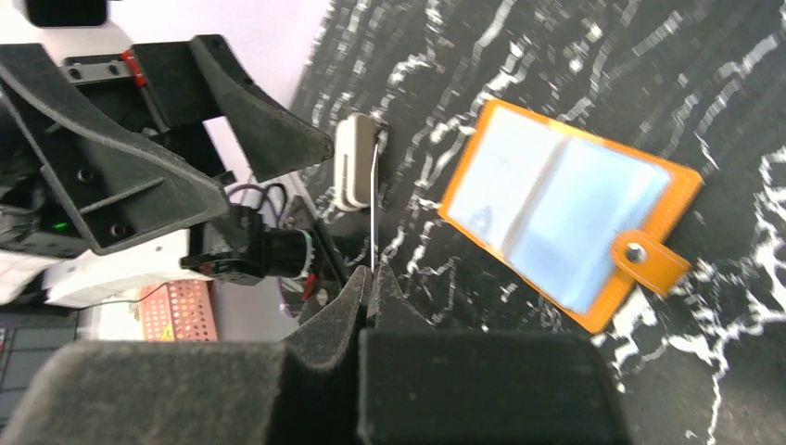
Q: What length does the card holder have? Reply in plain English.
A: It comes to about 18 cm.
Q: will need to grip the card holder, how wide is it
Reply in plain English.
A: The card holder: about 10 cm.
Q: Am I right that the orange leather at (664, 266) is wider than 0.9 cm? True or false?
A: True
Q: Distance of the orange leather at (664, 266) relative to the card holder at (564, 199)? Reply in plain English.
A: It comes to 7 cm.
